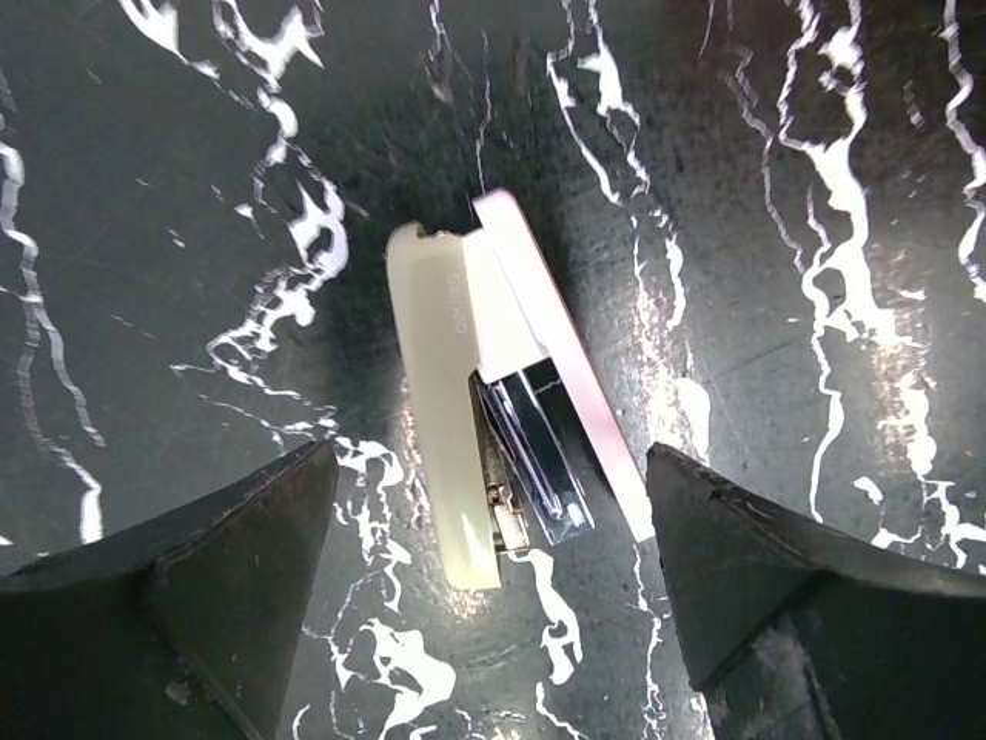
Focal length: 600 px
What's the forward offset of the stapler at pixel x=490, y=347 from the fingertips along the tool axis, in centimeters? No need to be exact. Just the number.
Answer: 2
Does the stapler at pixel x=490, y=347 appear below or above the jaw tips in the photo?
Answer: Above
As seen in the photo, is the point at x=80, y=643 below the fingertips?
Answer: Yes
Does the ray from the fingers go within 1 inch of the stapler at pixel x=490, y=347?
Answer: Yes
